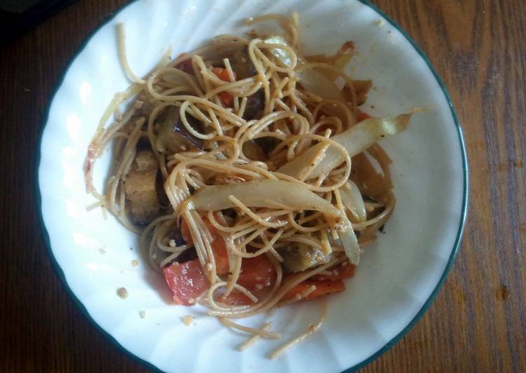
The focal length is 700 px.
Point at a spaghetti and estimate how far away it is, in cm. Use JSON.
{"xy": [247, 174], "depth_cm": 33.1}
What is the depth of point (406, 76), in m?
0.332
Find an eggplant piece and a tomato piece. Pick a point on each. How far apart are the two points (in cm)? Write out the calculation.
Eggplant piece: at (143, 188), depth: about 32.8 cm
Tomato piece: at (319, 290), depth: about 33.5 cm
Difference across the image: about 9.6 cm
Depth difference = 33.5 - 32.8 = 0.7 cm
Straight-line distance = sqrt(difference across the image^2 + depth difference^2) = sqrt(9.6^2 + 0.7^2) = 9.6 cm
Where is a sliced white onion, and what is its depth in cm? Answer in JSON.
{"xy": [263, 197], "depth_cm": 32.5}
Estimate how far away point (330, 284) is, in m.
0.338
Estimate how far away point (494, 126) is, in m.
0.373
